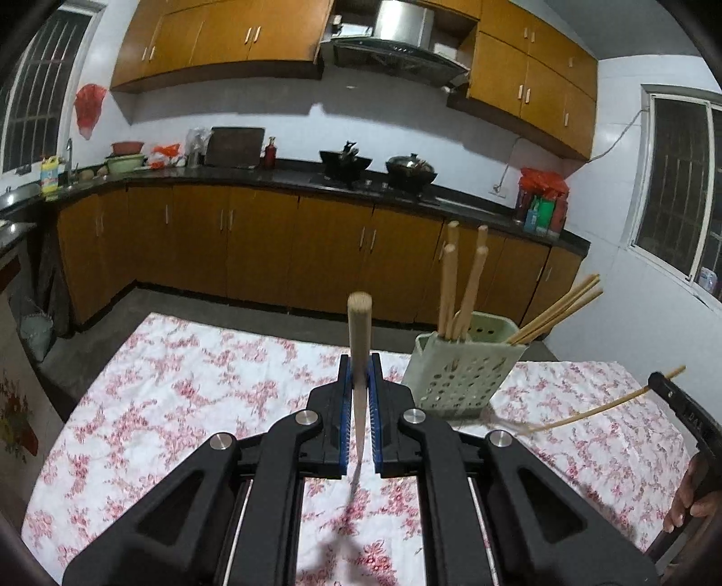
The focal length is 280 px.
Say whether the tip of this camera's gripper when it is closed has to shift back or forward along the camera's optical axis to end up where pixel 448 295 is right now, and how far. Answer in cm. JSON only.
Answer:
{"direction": "forward", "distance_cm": 9.2}

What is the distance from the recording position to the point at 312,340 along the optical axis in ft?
4.775

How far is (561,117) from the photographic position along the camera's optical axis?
1.241 m

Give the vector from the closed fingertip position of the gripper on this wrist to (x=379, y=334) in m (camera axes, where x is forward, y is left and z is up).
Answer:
(1.481, -0.113, -0.209)

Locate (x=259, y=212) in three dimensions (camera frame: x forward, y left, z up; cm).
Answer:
(131.3, 50.9, 40.6)

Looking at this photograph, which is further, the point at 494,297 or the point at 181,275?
the point at 494,297

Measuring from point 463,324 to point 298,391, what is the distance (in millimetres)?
229

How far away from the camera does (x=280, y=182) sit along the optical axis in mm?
1259

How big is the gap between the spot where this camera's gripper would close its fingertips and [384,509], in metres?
0.208

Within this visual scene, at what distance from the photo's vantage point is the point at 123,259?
1276 mm

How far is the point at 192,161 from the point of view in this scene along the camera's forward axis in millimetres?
1532

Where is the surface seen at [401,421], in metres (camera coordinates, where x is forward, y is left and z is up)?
(0.074, -0.012, -0.037)

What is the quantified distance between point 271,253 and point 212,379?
1.175 meters

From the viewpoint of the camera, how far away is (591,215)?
4.681 ft

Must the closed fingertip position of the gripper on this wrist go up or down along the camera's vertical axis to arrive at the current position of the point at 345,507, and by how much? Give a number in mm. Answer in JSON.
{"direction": "down", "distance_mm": 179}

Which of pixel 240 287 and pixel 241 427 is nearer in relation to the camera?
pixel 241 427

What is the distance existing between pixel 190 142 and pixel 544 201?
2.584m

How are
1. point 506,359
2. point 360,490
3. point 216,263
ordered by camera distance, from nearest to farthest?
1. point 360,490
2. point 506,359
3. point 216,263

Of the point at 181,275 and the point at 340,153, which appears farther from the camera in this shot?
the point at 181,275

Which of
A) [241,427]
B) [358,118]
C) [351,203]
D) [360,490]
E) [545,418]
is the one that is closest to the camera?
[360,490]

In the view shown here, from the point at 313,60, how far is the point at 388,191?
0.901 metres

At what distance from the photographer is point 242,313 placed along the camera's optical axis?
1.532 meters

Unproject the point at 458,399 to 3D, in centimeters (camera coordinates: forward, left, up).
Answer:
(32.8, -12.7, -13.8)

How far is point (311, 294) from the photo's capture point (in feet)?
5.115

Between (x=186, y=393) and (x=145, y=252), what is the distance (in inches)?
62.57

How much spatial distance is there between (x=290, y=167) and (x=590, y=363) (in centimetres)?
189.6

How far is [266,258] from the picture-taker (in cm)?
143.3
